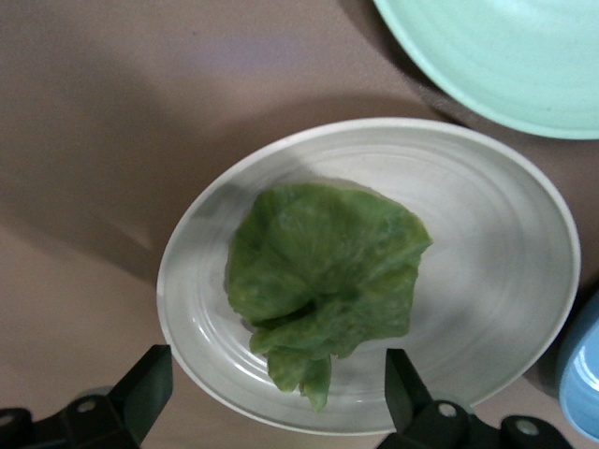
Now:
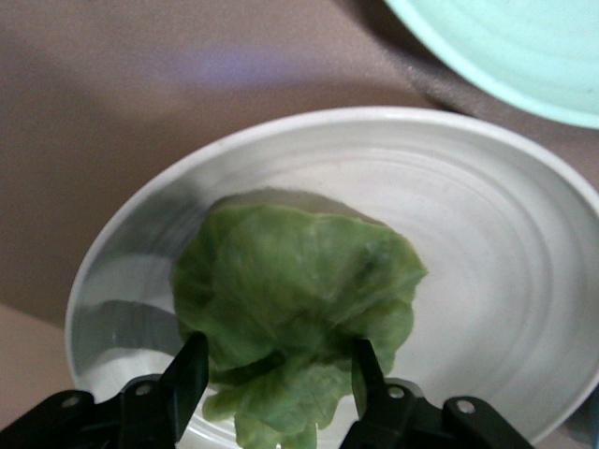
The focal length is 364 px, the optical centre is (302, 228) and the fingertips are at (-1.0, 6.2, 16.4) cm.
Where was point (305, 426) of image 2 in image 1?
[328, 354]
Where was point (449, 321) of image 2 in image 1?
[445, 283]
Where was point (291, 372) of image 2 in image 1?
[323, 314]
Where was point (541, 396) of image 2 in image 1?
[516, 346]
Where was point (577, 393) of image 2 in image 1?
[542, 342]
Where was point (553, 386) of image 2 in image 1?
[525, 338]
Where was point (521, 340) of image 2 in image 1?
[501, 301]
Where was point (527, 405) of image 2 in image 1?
[505, 355]
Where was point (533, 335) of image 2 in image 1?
[510, 297]
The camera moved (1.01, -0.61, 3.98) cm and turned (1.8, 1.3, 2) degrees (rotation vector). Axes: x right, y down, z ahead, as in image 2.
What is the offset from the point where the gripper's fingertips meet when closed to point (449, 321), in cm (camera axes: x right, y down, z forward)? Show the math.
Same point in image 1: (445, 283)
Lens distortion: small
Corrected for the turn = (445, 283) rotated by (-1.8, -1.3, -2) degrees = (438, 289)
Parallax in y = 289 − 321 = -32 px
Pixels from centre = 289 − 228 = 61 px
Depth = (focal length × move down − pixels from centre × move ahead) ÷ parallax = (364 × (-0.61) − 61 × 3.98) ÷ (-32) = (-222.04 − 242.78) ÷ (-32) = -464.82 ÷ (-32) = 14.5 cm
Right of the camera = (x − centre x) × depth ÷ focal length = (449 − 302) × 14.5 ÷ 364 = 5.9 cm
Down from the camera = (y − centre y) × depth ÷ focal length = (321 − 228) × 14.5 ÷ 364 = 3.7 cm
From the fingertips = (right, down, depth) − fingertips = (5.9, 3.7, 14.5) − (-1.0, 6.2, 16.4) = (6.9, -2.5, -1.9) cm
Is that point where the fingertips would close? no
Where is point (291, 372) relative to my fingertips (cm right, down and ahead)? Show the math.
Same point in image 1: (323, 314)
Lens distortion: small
Corrected for the turn = (323, 314) rotated by (-1.8, -1.3, -2) degrees = (318, 325)
Parallax in y = 325 − 372 = -47 px
Pixels from centre = 325 − 228 = 97 px
Depth = (focal length × move down − pixels from centre × move ahead) ÷ parallax = (364 × (-0.61) − 97 × 3.98) ÷ (-47) = (-222.04 − 386.06) ÷ (-47) = -608.1 ÷ (-47) = 12.9 cm
Right of the camera = (x − centre x) × depth ÷ focal length = (291 − 302) × 12.9 ÷ 364 = -0.4 cm
Down from the camera = (y − centre y) × depth ÷ focal length = (372 − 228) × 12.9 ÷ 364 = 5.1 cm
From the fingertips = (right, down, depth) − fingertips = (-0.4, 5.1, 12.9) − (-1.0, 6.2, 16.4) = (0.6, -1.1, -3.5) cm
Is that point where the fingertips would close? maybe
